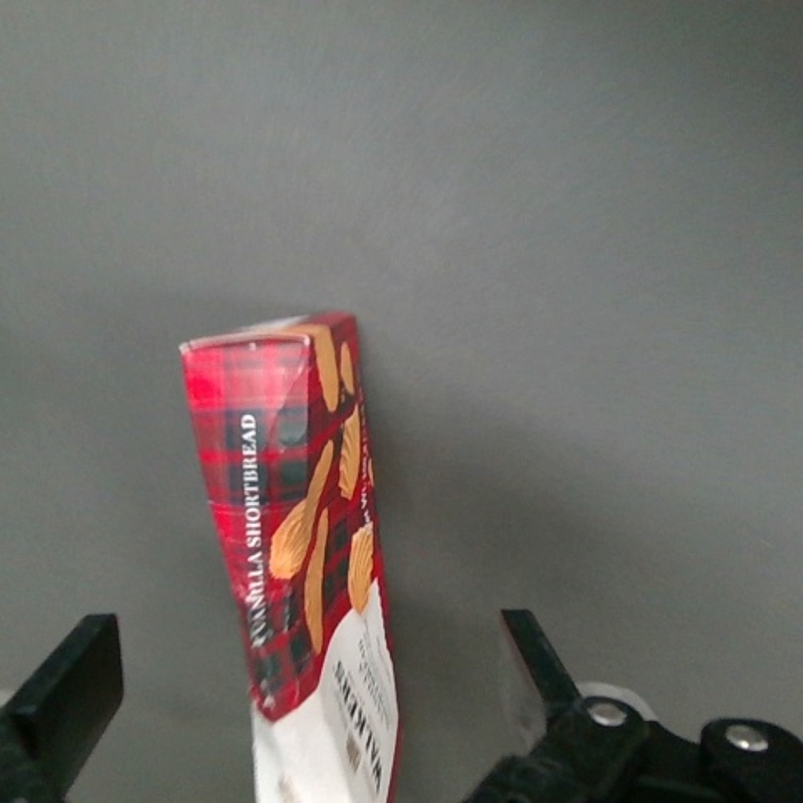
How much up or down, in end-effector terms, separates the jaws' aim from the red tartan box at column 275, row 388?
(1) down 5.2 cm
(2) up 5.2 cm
(2) up 5.2 cm
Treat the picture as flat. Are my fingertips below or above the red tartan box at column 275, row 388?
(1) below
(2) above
(1) below
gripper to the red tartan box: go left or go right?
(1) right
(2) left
(2) left
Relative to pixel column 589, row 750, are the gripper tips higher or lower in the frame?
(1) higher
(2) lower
(1) higher
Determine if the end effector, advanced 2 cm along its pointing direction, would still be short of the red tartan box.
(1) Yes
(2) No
(1) Yes
